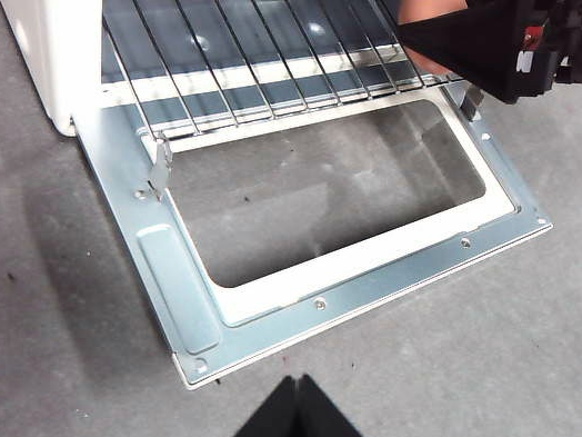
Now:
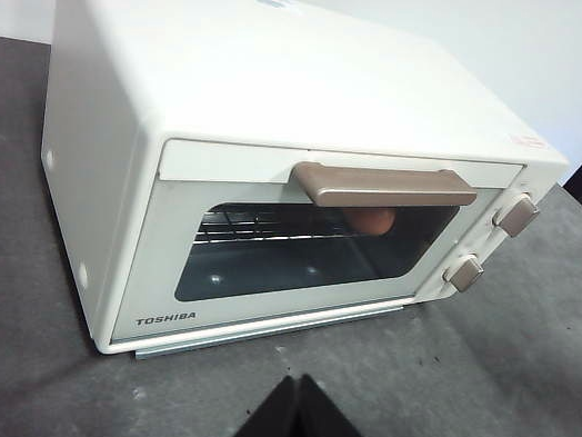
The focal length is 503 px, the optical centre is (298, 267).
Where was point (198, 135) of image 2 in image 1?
out of view
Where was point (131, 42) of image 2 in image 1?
out of view
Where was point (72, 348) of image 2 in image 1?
[36, 131]
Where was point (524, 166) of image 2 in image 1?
out of view
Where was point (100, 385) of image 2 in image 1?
[74, 173]
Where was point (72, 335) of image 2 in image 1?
[33, 116]
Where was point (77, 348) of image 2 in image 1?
[40, 131]
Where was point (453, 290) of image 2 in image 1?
hidden
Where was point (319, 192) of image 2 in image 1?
out of view
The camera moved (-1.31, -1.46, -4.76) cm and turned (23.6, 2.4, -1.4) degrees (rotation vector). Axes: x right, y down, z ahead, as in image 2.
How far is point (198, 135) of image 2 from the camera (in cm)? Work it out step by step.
In image 1: out of view, so can't triangulate
Estimated depth ≈ 23.2 cm
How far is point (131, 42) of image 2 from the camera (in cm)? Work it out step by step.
In image 1: out of view, so can't triangulate
Estimated depth ≈ 26.0 cm
